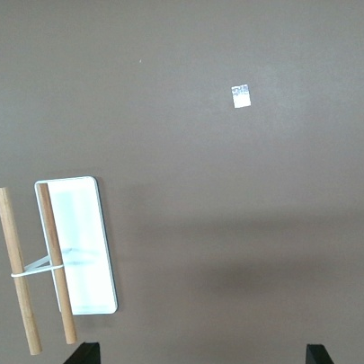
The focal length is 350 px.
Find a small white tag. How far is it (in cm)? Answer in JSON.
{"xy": [241, 95], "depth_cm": 51.7}
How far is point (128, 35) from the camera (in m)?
0.52
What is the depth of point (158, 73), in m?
0.52
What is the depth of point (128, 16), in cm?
51.2
